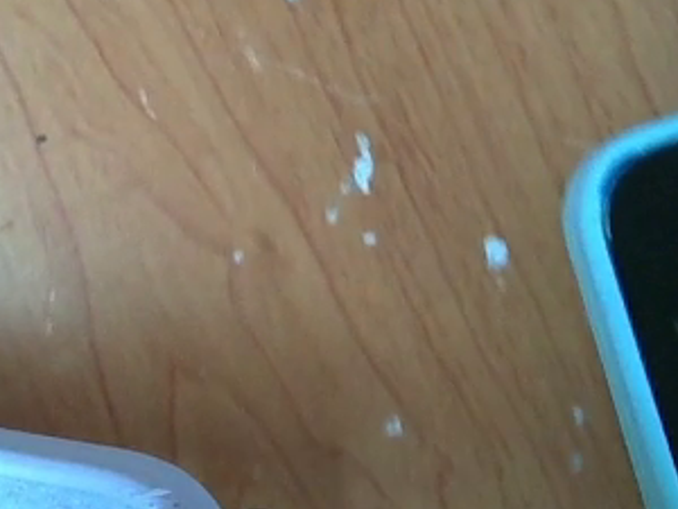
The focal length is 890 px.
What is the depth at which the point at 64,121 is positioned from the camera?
0.146m

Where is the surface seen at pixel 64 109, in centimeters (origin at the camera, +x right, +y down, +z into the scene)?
(-4.7, -2.5, 14.6)

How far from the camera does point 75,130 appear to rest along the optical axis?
146 millimetres

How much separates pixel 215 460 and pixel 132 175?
51mm

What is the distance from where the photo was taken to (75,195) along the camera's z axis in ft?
0.481

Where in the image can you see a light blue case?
(624,381)

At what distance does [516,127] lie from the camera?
0.151 metres

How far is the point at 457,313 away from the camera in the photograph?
15.2 centimetres

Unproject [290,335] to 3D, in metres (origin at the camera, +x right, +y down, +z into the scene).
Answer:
(-0.008, 0.014, 0.150)

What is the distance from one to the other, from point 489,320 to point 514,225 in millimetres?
16

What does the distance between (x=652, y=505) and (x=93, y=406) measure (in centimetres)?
9.1

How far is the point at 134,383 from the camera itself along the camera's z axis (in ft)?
0.488

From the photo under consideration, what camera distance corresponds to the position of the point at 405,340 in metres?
0.151

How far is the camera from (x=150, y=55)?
5.75 inches
